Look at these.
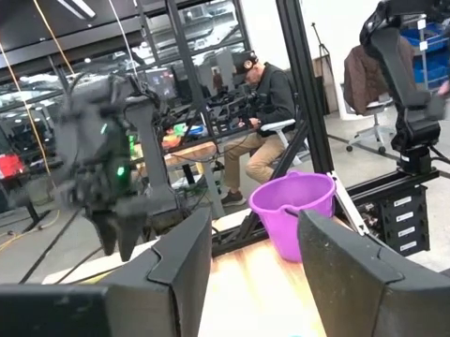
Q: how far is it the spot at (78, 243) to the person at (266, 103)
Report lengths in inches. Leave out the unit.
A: 92.2
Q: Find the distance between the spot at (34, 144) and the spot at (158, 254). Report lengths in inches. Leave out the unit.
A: 201.1
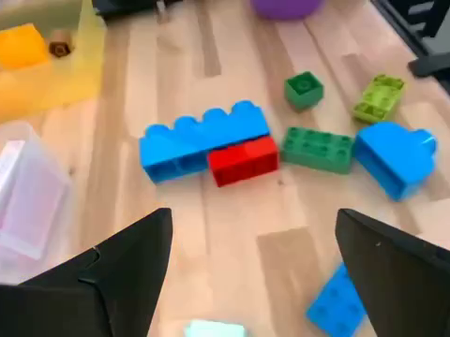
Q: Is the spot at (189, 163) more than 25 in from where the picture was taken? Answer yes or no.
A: no
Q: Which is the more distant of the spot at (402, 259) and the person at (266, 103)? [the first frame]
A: person at (266, 103)
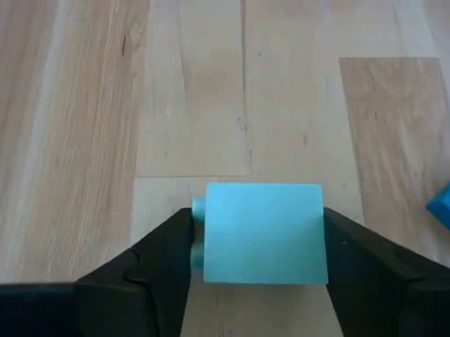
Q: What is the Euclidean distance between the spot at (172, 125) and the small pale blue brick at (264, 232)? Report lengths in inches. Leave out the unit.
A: 2.3
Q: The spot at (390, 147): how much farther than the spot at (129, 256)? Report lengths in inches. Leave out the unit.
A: 2.1
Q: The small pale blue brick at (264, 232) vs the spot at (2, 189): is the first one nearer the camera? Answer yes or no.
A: yes
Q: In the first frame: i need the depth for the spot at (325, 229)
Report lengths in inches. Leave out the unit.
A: 3.3
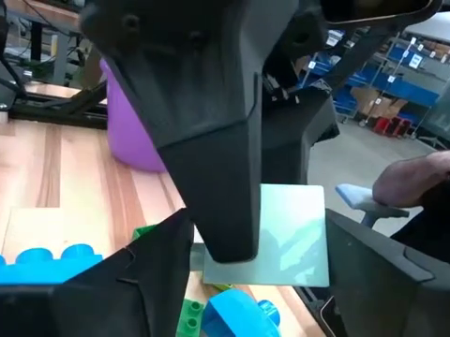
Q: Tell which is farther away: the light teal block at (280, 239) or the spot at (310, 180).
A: spot at (310, 180)
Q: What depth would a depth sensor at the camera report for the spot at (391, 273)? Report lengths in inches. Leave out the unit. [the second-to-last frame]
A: 2.5
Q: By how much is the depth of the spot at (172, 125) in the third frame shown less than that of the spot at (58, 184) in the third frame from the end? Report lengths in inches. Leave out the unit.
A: 6.9
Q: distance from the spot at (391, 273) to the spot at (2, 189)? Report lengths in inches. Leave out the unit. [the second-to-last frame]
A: 5.2
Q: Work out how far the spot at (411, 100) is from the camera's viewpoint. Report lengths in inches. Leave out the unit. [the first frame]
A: 26.6
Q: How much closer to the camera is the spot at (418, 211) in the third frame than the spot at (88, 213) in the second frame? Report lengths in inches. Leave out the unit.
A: 7.5
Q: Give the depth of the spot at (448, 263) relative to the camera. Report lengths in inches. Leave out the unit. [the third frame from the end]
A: 2.5
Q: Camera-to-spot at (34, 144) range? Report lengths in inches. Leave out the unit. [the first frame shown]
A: 172.4
